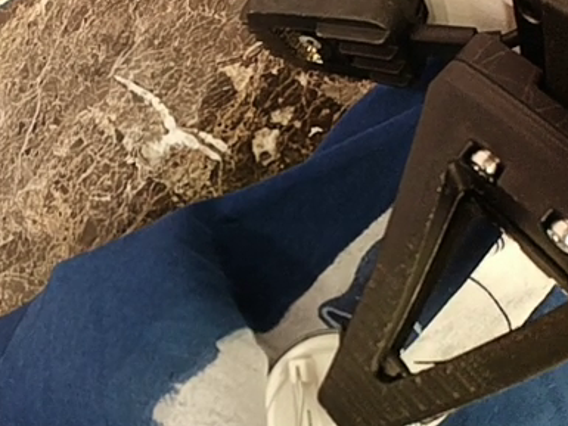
how about point (168, 108), is it farther than 12 centimetres from the camera
Options: Yes | No
-> Yes
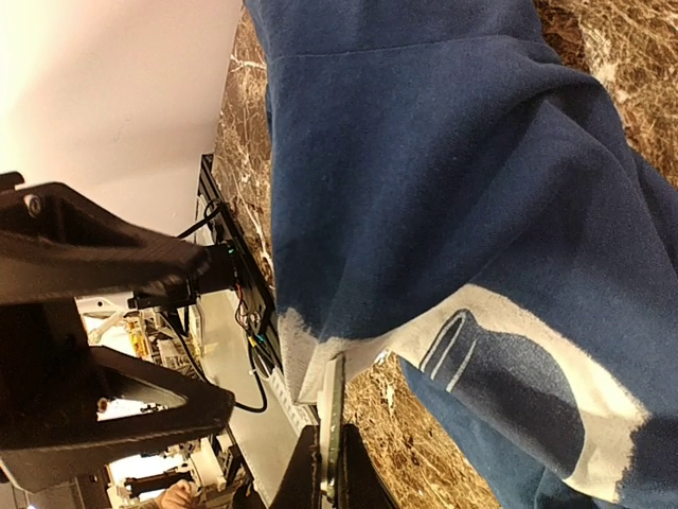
how about point (316, 105), is it farther than 7 centimetres from the camera
Options: Yes | No
-> Yes
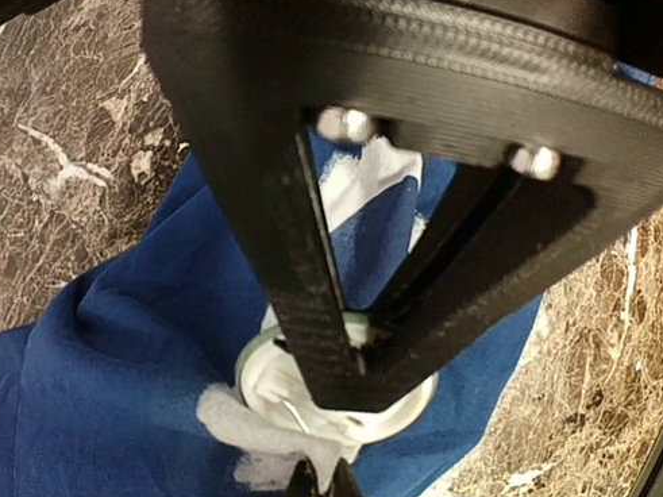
how about point (266, 219), is it farther than 10 centimetres from the camera
Options: Yes | No
-> No
